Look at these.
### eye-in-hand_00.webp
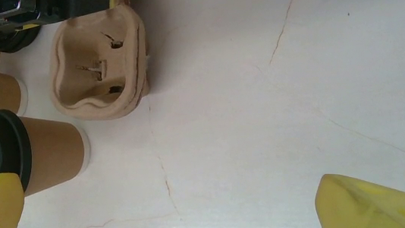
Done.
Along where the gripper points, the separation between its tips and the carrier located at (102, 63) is 21.7 cm.
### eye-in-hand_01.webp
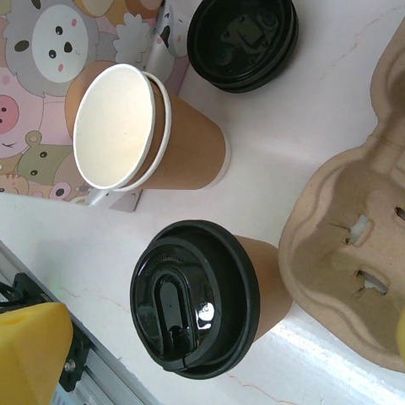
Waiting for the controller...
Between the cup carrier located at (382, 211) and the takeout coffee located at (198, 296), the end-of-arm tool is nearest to the takeout coffee.
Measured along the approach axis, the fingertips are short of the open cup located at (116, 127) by 15.5 cm.
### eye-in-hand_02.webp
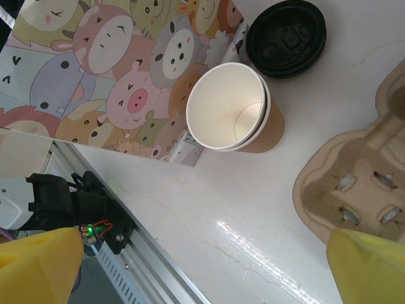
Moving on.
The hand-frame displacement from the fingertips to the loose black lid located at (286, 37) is 10.1 cm right, 6.2 cm up and 27.0 cm forward.
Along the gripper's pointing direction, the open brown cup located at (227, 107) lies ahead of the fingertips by 23.1 cm.
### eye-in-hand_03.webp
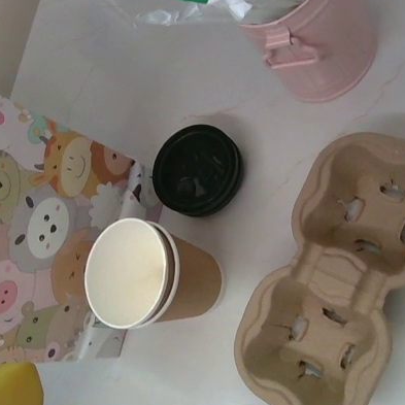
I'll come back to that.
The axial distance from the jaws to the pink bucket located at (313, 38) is 26.2 cm.
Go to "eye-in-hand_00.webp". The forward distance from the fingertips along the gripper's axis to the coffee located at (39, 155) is 13.9 cm.
